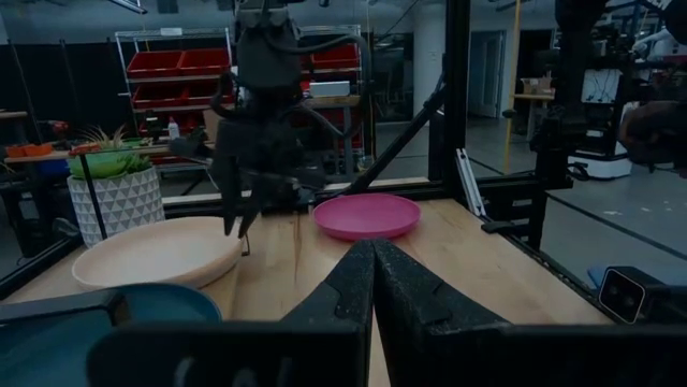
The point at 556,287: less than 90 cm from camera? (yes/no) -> Yes
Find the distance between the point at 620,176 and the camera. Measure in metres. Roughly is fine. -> Approximately 3.98 m
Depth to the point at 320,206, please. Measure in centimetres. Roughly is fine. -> Approximately 70 cm
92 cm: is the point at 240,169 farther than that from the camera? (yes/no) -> No
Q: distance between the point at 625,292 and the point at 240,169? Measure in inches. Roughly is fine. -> Approximately 17 in
